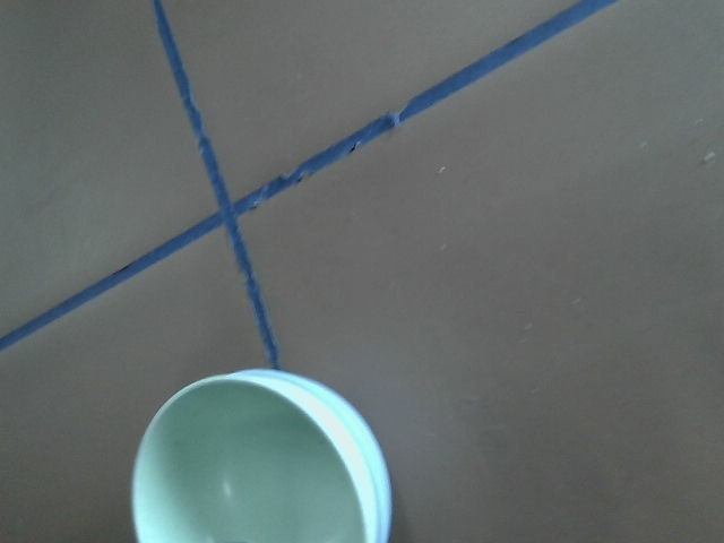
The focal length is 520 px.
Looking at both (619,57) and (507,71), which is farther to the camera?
(507,71)

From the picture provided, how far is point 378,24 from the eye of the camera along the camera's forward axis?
0.32 m

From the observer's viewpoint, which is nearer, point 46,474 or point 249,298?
point 249,298

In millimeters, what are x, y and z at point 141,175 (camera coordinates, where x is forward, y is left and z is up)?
(379, 160, 68)

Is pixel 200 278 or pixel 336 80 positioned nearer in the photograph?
pixel 336 80

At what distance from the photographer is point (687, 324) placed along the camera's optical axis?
249mm

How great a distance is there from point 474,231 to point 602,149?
76mm

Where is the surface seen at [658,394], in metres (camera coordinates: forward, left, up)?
(0.252, -0.142, -0.060)

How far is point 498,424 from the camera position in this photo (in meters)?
0.28

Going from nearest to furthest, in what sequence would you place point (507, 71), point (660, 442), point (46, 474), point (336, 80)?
point (660, 442) < point (507, 71) < point (336, 80) < point (46, 474)

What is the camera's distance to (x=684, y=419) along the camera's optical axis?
247 millimetres

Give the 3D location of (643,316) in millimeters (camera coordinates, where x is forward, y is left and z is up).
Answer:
(256, -137, -23)

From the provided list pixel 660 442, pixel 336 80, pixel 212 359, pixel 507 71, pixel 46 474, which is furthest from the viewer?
pixel 46 474

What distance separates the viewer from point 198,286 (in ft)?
1.16

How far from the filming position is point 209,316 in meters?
0.35

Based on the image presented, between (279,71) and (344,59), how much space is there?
0.05 m

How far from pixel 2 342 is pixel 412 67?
0.39 meters

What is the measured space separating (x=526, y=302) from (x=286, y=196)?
160 millimetres

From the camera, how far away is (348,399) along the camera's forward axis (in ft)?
1.02

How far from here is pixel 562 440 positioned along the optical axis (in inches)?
10.47

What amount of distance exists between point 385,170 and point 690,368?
188 millimetres

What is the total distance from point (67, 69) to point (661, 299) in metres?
0.45

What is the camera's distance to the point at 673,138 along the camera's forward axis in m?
0.26
